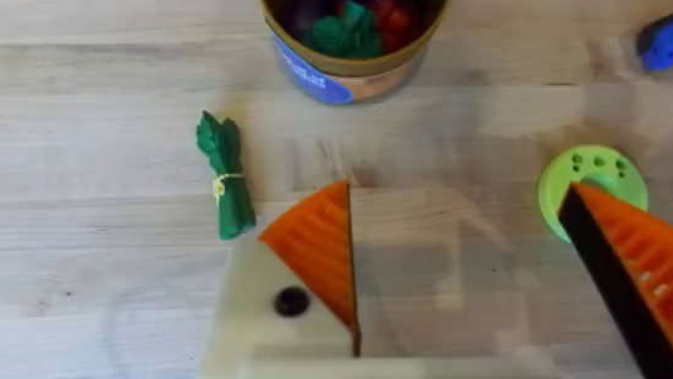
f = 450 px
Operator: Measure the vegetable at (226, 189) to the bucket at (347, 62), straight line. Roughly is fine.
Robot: The distance is about 142 mm.
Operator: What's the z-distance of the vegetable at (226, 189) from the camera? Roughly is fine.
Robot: About 371 mm from the camera.
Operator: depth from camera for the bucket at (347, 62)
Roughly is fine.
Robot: It's roughly 324 mm from the lens.
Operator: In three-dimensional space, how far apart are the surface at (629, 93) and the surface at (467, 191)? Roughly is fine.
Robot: roughly 204 mm
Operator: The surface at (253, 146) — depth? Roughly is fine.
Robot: It's roughly 408 mm from the lens.
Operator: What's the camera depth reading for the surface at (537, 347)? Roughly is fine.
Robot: 361 mm, roughly.
